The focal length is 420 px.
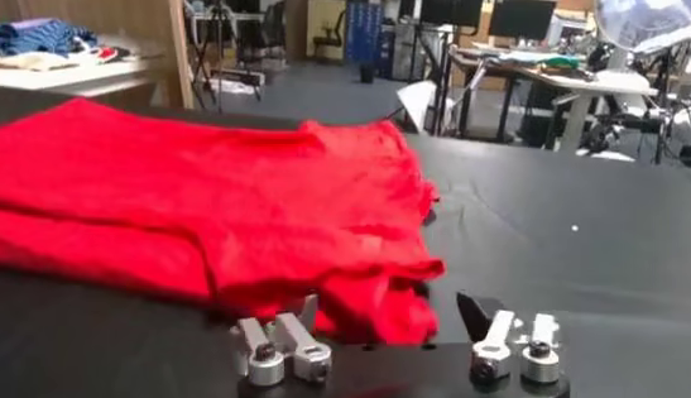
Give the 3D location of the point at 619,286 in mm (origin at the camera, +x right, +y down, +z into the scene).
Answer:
(208, 66, 301)

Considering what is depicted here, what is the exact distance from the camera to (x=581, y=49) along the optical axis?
8.633 feet

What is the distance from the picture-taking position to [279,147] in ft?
1.703

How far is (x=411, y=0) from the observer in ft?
9.351

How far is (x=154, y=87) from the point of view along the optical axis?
1.268 m

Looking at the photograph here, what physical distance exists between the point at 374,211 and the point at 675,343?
236 millimetres

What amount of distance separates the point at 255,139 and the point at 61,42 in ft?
2.451

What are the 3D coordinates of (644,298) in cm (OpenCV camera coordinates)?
(21.9, 7.3, 28.8)

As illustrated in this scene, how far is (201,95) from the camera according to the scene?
415.7cm

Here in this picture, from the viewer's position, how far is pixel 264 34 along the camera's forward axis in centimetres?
611.9

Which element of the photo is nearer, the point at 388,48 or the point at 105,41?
the point at 105,41

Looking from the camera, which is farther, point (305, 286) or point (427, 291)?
point (427, 291)

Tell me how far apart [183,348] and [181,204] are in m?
0.164

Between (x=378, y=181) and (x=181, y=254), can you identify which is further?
(x=378, y=181)

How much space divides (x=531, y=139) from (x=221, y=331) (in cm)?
383.9

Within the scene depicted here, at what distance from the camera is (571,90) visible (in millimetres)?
1342

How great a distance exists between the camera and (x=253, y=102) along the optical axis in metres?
4.309

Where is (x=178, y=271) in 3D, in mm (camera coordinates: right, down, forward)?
(-109, 47, 279)

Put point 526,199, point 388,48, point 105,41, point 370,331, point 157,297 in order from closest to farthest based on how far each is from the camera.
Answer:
point 370,331 → point 157,297 → point 526,199 → point 105,41 → point 388,48

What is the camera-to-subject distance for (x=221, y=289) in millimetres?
254

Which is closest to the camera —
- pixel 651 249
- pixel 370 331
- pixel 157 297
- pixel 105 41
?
pixel 370 331

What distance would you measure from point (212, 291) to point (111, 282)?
7.2cm

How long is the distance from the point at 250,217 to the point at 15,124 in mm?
370
